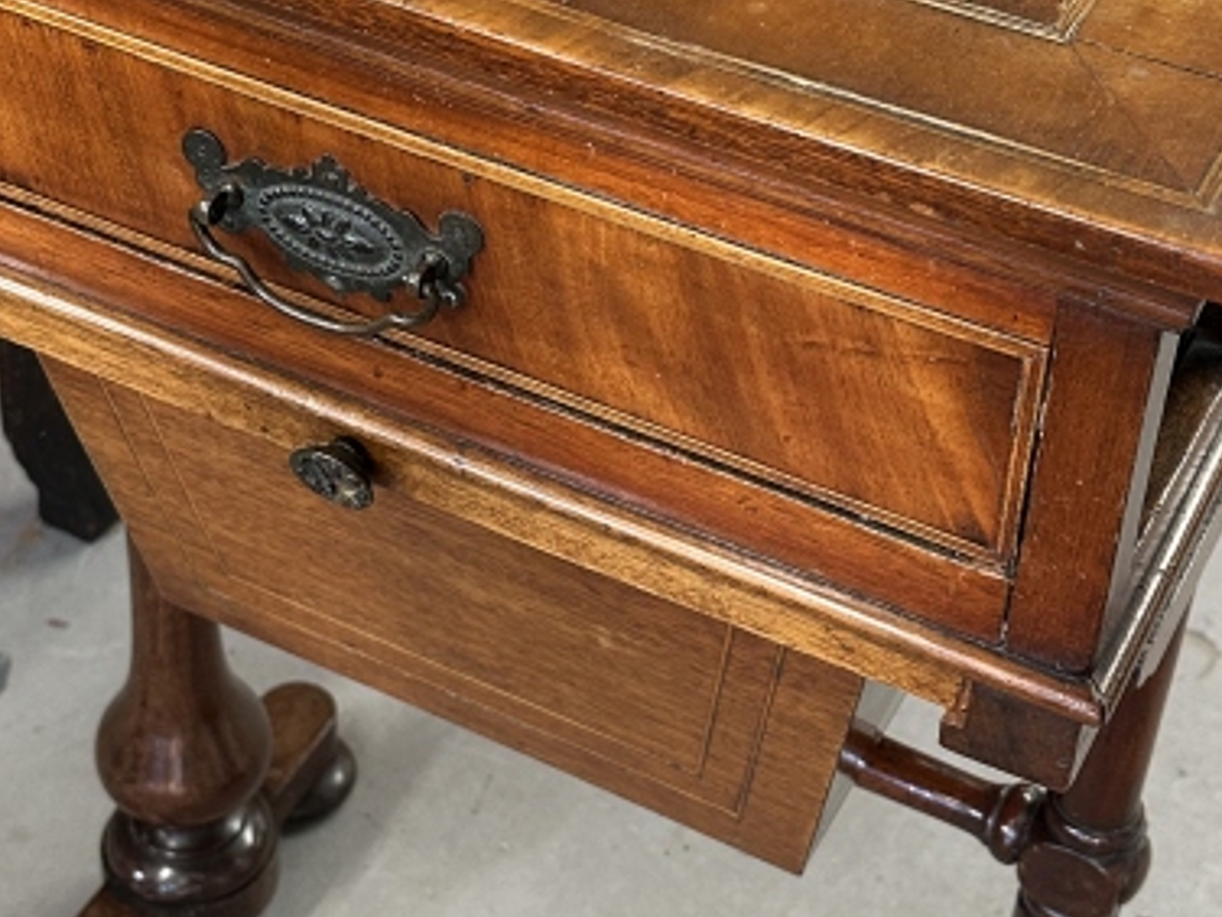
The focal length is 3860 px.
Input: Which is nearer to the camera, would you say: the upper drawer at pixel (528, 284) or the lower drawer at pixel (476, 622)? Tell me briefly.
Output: The upper drawer is closer.
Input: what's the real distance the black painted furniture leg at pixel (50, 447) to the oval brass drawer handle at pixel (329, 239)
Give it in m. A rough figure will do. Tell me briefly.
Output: roughly 0.7 metres
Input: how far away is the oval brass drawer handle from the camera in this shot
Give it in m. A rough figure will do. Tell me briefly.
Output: 1.1 metres from the camera.
